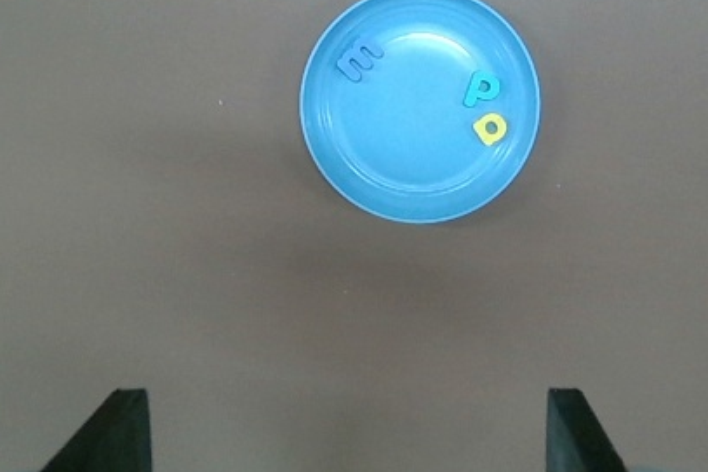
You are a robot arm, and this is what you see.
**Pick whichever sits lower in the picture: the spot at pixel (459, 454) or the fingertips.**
The spot at pixel (459, 454) is lower in the picture.

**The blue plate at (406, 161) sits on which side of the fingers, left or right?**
For the blue plate at (406, 161), it's right.

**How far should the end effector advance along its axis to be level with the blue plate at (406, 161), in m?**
Estimated 0.421 m.

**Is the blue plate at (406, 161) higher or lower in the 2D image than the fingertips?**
In the 2D image, the blue plate at (406, 161) appears higher than the fingertips.

